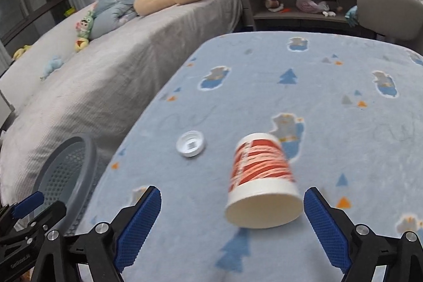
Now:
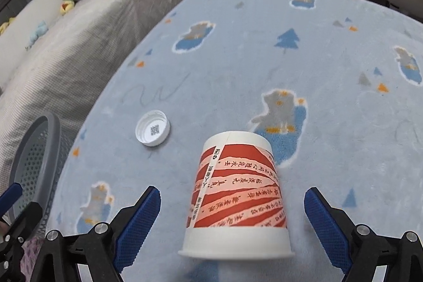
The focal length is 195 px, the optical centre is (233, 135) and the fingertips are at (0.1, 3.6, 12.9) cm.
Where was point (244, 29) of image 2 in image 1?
[254, 71]
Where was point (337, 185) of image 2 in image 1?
[331, 172]
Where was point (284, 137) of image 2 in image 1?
[289, 143]
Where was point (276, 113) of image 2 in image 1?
[282, 129]
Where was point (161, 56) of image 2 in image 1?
[189, 93]
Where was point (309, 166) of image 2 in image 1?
[309, 161]
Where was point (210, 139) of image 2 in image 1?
[238, 149]
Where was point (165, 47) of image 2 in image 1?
[191, 86]
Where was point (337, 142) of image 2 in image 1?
[328, 144]
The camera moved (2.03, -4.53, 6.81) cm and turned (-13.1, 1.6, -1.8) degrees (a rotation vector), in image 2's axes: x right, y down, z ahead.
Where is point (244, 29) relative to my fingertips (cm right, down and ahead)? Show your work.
In image 1: (254, 71)
Lens distortion: too large to triangulate
Estimated depth ≈ 26.8 cm
Right of the camera ≈ 1.8 cm
Down from the camera ≈ -16.3 cm
Offset = (right, down, depth) - fingertips = (1.8, -16.3, 26.8) - (0.1, 3.6, 12.9) = (1.7, -19.9, 13.9) cm
Would the fingertips close on that exact spot? no
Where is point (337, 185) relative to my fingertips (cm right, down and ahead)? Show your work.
In image 1: (331, 172)
Lens distortion: significant, but it mostly cancels in the depth
Without the rotation = (331, 172) rotated by (13.1, -1.6, 1.8) degrees = (322, 130)
Disparity in y = 130 - 185 = -55 px
Pixels from centre = 130 - 135 = -5 px
Depth = (focal length × move down - pixels from centre × move ahead) / disparity = (195 × (-4.53) - (-5) × 6.81) / (-55) = (-883.35 - (-34.05)) / (-55) = -849.3 / (-55) = 15.4 cm
Right of the camera ≈ 9.5 cm
Down from the camera ≈ 4.5 cm
Offset = (right, down, depth) - fingertips = (9.5, 4.5, 15.4) - (0.1, 3.6, 12.9) = (9.4, 0.9, 2.5) cm
Would the fingertips close on that exact spot? no
